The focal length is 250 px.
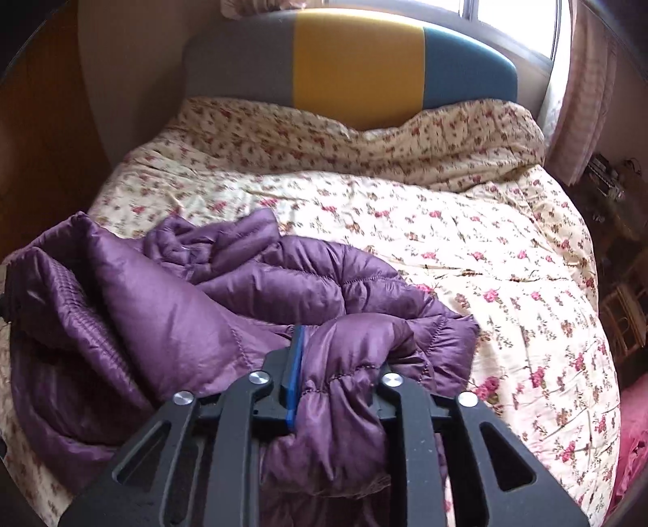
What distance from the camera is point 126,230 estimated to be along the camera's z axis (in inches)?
14.49

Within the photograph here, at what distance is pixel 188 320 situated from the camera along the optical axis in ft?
0.361

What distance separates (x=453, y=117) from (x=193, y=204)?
739mm

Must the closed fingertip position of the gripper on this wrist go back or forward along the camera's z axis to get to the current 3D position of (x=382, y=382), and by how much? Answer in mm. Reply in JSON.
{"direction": "back", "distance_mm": 53}

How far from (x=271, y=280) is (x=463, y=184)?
667 millimetres

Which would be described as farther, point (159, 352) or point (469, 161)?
point (469, 161)

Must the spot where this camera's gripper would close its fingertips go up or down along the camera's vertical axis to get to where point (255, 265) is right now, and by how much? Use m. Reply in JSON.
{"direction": "up", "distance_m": 0.042}

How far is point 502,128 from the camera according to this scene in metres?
0.544

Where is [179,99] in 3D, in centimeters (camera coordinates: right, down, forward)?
(-49.0, -58.4, 58.8)

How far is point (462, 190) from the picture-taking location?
62.5 centimetres

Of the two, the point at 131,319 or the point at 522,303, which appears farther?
the point at 522,303

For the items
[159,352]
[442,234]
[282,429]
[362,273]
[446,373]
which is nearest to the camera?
[282,429]

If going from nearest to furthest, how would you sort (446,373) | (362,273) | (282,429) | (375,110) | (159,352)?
1. (282,429)
2. (159,352)
3. (446,373)
4. (362,273)
5. (375,110)

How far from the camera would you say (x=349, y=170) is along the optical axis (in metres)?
0.682

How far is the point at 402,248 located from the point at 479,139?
59.3cm

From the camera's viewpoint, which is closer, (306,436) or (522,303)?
(306,436)

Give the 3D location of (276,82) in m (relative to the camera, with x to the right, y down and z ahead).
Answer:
(-0.138, -0.546, 0.561)

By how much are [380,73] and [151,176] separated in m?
0.668

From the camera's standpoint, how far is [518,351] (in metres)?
0.198

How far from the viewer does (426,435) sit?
0.169 ft

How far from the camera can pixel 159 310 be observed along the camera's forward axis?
107 mm

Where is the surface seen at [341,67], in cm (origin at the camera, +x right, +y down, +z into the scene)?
(5.1, -57.4, 52.5)

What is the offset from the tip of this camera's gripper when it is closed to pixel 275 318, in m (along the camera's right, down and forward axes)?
(-0.042, 0.002, 0.074)

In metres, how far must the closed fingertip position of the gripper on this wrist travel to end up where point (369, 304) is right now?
0.084

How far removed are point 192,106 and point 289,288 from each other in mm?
759

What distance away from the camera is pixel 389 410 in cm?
6.9

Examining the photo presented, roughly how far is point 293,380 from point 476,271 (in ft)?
1.075
